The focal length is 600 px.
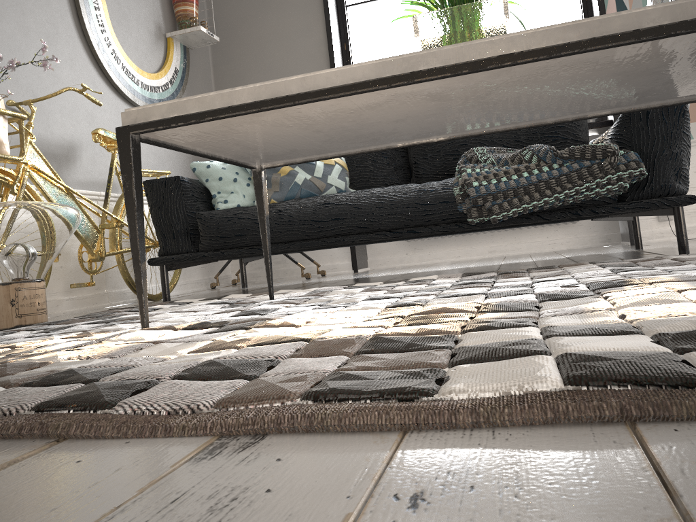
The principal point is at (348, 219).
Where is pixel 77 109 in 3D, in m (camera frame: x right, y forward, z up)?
(-1.38, 3.08, 0.57)

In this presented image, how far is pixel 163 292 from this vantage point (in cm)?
274

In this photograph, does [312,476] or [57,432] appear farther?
[57,432]

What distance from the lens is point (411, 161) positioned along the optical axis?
3073 millimetres

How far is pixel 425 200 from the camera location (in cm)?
238

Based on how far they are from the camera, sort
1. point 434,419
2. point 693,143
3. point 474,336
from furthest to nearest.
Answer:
point 693,143 → point 474,336 → point 434,419

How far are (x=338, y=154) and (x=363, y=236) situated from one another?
2.02 ft

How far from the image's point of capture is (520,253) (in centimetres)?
416

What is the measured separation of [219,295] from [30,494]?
8.61 ft

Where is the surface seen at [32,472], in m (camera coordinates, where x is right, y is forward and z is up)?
(-0.24, 0.46, -0.19)

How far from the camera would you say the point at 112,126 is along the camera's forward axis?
333 cm

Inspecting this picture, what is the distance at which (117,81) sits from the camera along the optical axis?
3.36 m

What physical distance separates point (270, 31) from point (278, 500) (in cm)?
441

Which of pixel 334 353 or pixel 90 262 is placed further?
pixel 90 262

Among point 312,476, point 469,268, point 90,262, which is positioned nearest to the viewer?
point 312,476

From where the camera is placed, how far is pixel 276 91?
4.01ft

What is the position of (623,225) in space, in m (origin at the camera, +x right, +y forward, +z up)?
(1.77, 3.86, -0.03)

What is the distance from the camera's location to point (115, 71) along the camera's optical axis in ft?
11.0

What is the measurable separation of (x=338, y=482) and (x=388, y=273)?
3.06 meters

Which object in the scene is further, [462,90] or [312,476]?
[462,90]

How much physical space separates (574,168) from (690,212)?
1915 millimetres

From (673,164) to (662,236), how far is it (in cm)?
168

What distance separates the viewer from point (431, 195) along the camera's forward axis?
94.3 inches
